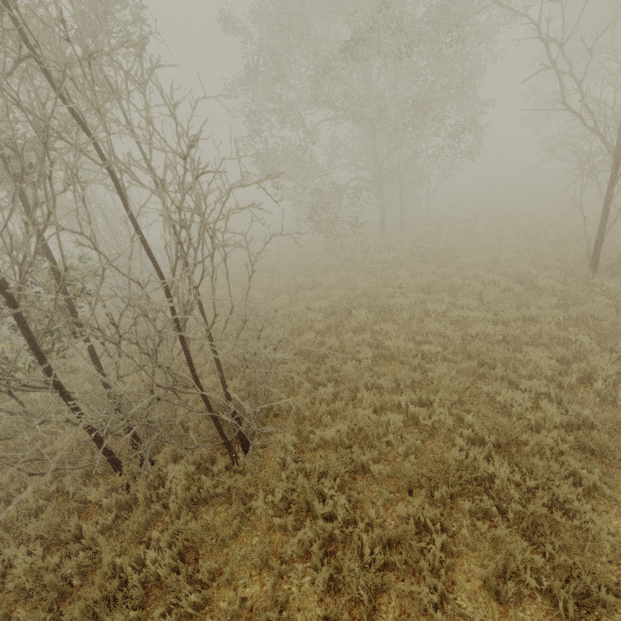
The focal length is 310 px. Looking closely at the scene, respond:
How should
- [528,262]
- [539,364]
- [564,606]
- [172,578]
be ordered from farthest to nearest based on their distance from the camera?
[528,262] > [539,364] > [172,578] > [564,606]

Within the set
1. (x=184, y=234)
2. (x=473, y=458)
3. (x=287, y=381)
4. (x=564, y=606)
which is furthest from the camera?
(x=184, y=234)

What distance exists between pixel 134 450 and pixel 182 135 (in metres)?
5.52

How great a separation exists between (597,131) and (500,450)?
797 cm

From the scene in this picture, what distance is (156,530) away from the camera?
4824 millimetres

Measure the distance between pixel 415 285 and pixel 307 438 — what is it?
6907mm

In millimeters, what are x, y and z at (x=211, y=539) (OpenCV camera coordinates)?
(-1454, 3340, 4539)

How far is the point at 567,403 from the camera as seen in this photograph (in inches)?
209

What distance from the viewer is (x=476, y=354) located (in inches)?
266

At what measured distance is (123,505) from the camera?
17.0 feet

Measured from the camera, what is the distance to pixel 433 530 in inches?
144

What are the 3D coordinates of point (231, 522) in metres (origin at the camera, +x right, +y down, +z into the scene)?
(-1.15, 3.08, 4.51)

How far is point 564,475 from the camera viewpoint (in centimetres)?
398

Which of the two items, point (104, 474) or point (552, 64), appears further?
point (552, 64)

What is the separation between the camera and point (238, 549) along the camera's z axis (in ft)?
13.7

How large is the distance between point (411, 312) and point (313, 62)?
1051cm

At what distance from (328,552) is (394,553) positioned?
2.94ft

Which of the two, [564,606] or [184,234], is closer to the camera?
[564,606]

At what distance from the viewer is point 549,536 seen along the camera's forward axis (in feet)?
12.4

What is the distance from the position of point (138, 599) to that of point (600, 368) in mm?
8094

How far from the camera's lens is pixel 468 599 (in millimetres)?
3402

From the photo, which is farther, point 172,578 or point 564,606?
point 172,578
